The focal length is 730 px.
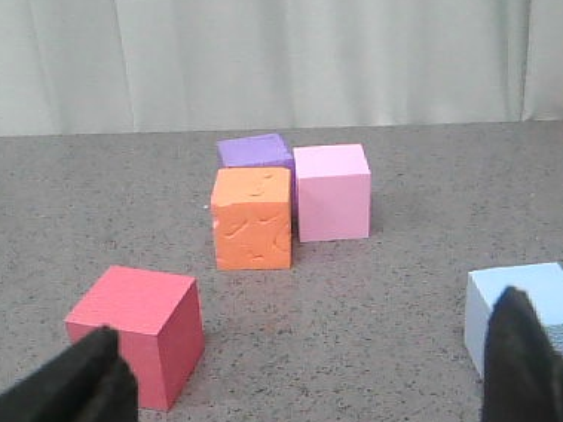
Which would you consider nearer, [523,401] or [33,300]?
[523,401]

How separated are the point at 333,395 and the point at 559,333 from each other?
142mm

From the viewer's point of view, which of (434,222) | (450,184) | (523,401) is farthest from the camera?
(450,184)

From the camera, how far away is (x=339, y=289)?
1.819 feet

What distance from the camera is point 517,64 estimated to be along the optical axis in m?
0.793

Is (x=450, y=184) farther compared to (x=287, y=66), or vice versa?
(x=287, y=66)

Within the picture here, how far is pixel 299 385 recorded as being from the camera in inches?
18.32

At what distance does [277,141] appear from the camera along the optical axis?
0.655 m

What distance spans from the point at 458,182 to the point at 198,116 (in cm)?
31.1

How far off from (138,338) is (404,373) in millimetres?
170

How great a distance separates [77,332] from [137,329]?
0.123ft

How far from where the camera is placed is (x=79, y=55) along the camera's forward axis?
81.3cm

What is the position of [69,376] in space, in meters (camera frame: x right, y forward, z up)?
(-0.026, 0.090, -0.020)

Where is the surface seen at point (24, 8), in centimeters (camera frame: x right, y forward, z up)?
(-27.0, 79.5, 21.4)

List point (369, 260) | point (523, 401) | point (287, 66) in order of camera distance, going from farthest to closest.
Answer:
1. point (287, 66)
2. point (369, 260)
3. point (523, 401)

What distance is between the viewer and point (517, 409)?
0.098 meters

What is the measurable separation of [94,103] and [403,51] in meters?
0.350

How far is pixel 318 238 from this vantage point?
61.6 centimetres

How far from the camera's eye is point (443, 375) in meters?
0.464

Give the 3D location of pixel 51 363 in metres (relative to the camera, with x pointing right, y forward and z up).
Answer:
(-0.029, 0.094, -0.019)

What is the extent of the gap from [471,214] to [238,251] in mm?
215

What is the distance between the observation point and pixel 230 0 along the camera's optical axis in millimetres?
776

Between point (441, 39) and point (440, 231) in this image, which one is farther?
point (441, 39)
